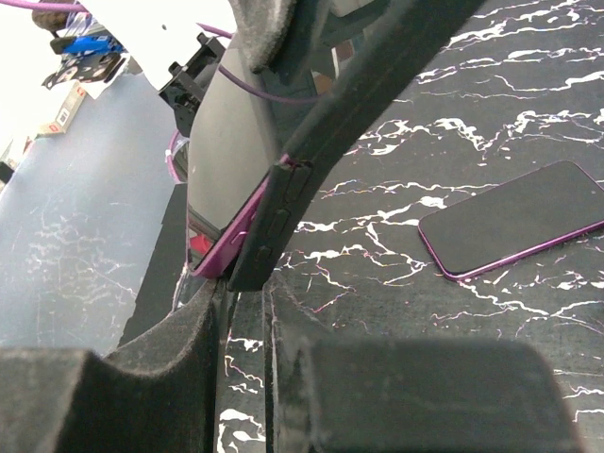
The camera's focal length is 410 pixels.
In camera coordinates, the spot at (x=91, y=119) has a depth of 0.704 m.
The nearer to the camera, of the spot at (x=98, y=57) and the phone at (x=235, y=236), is the phone at (x=235, y=236).
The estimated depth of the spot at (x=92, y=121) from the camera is 0.699 m.
